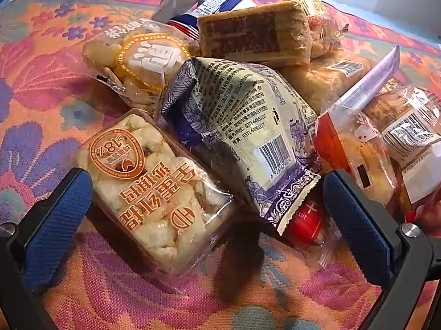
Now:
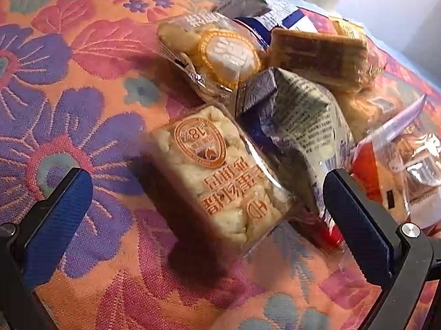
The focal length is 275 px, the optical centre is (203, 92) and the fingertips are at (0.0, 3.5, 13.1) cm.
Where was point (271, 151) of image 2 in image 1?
[201, 150]
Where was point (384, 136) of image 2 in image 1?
[352, 102]
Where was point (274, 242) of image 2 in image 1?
[233, 248]
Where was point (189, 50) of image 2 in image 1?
[111, 63]
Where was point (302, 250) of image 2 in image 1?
[271, 252]
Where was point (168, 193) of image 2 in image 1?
[99, 213]
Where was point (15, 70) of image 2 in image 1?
out of view
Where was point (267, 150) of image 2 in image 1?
[197, 150]
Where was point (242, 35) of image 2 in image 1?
[168, 34]
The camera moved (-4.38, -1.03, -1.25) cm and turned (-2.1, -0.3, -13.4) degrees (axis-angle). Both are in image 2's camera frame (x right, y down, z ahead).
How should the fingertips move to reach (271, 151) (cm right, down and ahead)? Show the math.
In image 1: (201, 150)
Lens distortion: small
With the camera's turn undone = (201, 150) rotated by (2.1, 0.3, 13.4) degrees = (190, 138)
Parallax in x = 190 − 271 = -81 px
Pixels from centre = 190 − 203 = -13 px
Depth = (focal length × move right − pixels from centre × move ahead) ÷ parallax = (275 × (-4.38) − (-13) × (-1.25)) ÷ (-81) = (-1204.5 − 16.25) ÷ (-81) = -1220.75 ÷ (-81) = 15.1 cm
Right of the camera ≈ 3.9 cm
Down from the camera ≈ 3.4 cm
From the fingertips = (right, down, depth) − fingertips = (3.9, 3.4, 15.1) − (0.0, 3.5, 13.1) = (3.9, -0.1, 2.0) cm
Between the fingers? no
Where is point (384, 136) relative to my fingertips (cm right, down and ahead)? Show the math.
In image 1: (352, 102)
Lens distortion: too large to triangulate
Depth ≈ 18.1 cm
Right of the camera ≈ 14.3 cm
Down from the camera ≈ 3.5 cm
From the fingertips = (right, down, depth) − fingertips = (14.3, 3.5, 18.1) − (0.0, 3.5, 13.1) = (14.3, 0.0, 5.0) cm
Between the fingers? no
